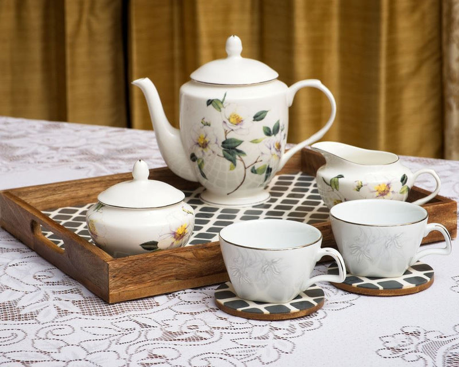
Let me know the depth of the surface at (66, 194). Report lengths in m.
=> 1.190 m
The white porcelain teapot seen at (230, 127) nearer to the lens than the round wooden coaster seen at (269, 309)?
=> no
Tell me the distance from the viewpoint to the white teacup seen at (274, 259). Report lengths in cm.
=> 88.0 cm
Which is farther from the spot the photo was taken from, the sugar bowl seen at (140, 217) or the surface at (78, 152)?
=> the surface at (78, 152)
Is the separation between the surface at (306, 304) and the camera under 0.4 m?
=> no
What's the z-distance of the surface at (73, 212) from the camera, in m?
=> 1.165 m
